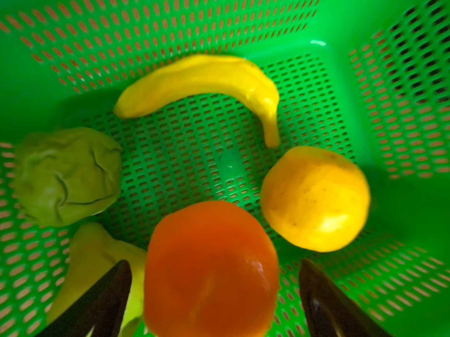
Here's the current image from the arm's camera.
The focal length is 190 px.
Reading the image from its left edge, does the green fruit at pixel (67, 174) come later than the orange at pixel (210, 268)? no
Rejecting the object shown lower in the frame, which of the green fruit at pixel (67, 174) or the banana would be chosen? the banana
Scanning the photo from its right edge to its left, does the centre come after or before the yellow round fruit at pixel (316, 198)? after
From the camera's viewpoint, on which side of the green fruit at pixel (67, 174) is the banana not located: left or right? left
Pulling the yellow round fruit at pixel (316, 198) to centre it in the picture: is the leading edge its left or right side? left
